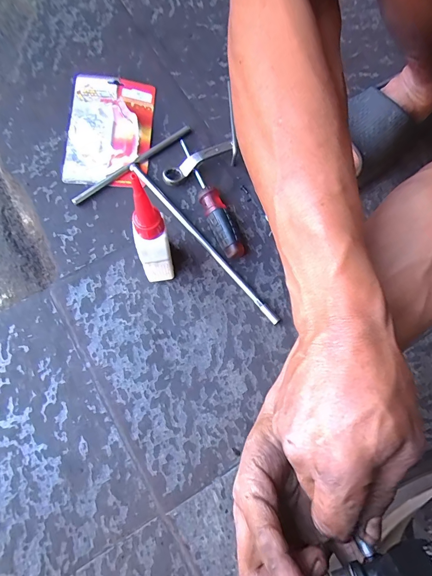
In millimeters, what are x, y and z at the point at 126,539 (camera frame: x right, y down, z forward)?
(-96, 272, 367)

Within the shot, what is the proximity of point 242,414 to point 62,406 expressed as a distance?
21.1 cm

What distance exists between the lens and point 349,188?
210 millimetres

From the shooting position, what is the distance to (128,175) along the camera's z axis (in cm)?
46.5

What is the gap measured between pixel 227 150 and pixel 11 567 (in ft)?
1.793

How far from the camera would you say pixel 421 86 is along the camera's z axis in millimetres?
409

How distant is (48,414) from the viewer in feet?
1.295

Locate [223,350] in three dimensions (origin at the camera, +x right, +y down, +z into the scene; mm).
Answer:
(9, 78, 421)

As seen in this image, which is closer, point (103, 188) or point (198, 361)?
point (198, 361)

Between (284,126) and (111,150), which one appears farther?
(111,150)

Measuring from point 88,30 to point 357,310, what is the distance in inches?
23.08

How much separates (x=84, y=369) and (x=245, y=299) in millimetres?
214

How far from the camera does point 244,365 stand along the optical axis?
41.8 cm

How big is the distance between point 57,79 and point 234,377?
1.613 ft

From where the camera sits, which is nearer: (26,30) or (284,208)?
(284,208)

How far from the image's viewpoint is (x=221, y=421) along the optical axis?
0.400m

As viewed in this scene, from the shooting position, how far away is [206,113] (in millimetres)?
498

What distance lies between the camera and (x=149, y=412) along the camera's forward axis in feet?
1.305

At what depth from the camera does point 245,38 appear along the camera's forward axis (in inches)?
8.45

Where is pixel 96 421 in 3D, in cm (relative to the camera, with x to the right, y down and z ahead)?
(-13.8, 15.5, 39.4)

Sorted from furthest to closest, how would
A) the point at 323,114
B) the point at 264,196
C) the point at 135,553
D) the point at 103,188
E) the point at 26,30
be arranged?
the point at 26,30 → the point at 103,188 → the point at 135,553 → the point at 264,196 → the point at 323,114

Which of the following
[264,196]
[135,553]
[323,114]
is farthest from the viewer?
[135,553]

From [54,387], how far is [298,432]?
12.56 inches
